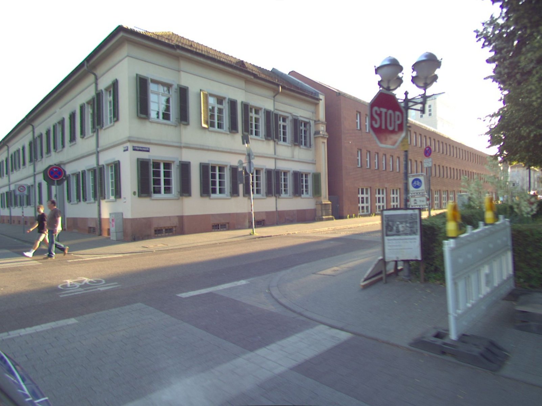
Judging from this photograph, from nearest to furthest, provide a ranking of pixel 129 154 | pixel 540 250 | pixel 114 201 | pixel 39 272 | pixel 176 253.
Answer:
pixel 540 250 → pixel 39 272 → pixel 176 253 → pixel 129 154 → pixel 114 201

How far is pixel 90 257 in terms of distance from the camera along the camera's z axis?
10.6 metres

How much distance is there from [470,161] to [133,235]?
5346 cm

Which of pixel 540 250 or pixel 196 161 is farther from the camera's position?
pixel 196 161

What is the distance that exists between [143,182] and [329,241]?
8200 millimetres

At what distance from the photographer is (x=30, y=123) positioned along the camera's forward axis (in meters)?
27.4

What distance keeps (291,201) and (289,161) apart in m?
2.46

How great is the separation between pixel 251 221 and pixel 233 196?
2.11 meters

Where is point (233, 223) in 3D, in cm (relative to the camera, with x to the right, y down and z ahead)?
(-196, 105, 1795)

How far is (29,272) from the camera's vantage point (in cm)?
769

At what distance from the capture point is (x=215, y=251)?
404 inches

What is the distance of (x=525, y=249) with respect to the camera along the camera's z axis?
475cm

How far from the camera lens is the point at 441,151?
1663 inches

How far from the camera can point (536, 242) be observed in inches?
186

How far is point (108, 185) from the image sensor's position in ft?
53.4

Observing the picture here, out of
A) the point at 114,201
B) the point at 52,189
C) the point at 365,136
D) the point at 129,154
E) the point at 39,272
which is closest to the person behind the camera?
the point at 39,272

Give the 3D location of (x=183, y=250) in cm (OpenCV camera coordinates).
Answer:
(-284, 152, 1110)

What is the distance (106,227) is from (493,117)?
1966 cm

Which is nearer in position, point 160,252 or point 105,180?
point 160,252

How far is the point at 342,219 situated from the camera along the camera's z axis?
25527mm

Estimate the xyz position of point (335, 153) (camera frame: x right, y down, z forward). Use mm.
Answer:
(4980, -3717, 25825)

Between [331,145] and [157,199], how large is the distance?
50.0 ft
